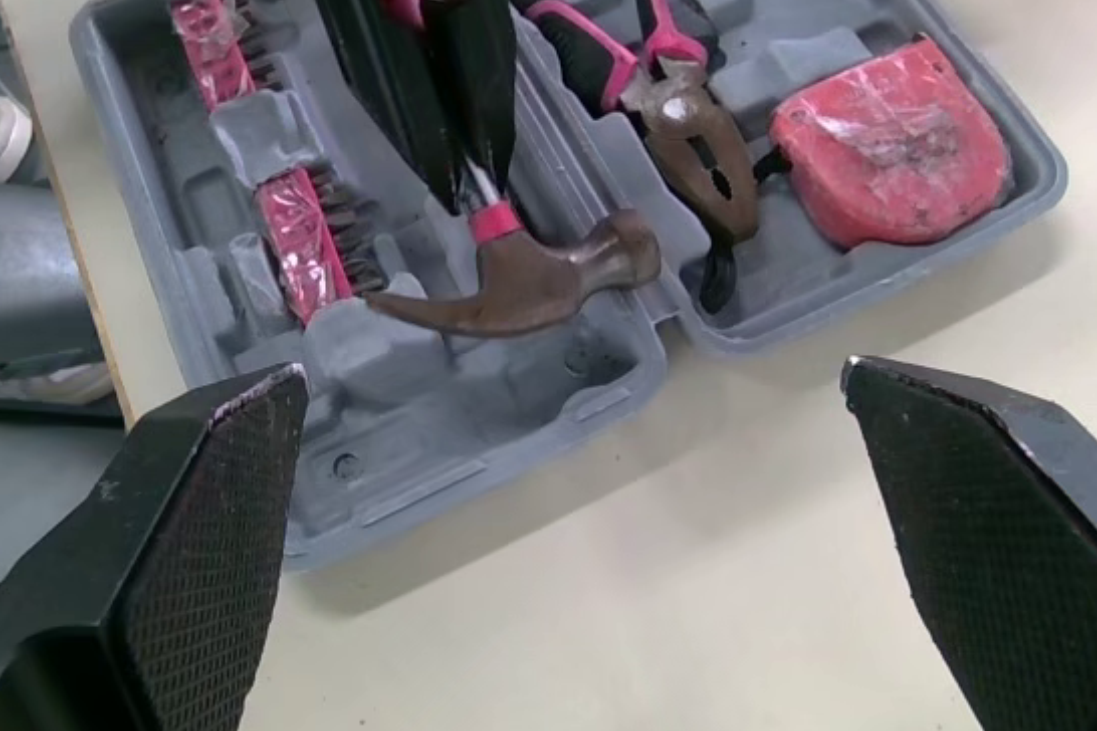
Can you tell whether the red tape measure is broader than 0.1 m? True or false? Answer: false
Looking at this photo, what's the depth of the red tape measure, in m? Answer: Close to 0.222 m.
